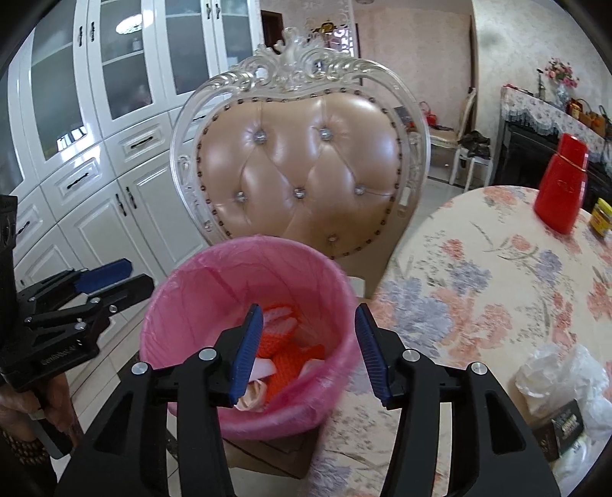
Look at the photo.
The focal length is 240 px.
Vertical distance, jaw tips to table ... 110 millimetres
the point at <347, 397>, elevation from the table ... 0 millimetres
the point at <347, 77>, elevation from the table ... 233 millimetres
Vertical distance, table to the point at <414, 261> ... 0 millimetres
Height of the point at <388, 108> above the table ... 169 millimetres
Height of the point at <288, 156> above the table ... 88 millimetres
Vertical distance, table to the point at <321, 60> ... 273 millimetres
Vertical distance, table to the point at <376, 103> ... 178 millimetres
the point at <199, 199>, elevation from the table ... 22 millimetres
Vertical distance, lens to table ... 223 millimetres
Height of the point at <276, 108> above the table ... 178 millimetres
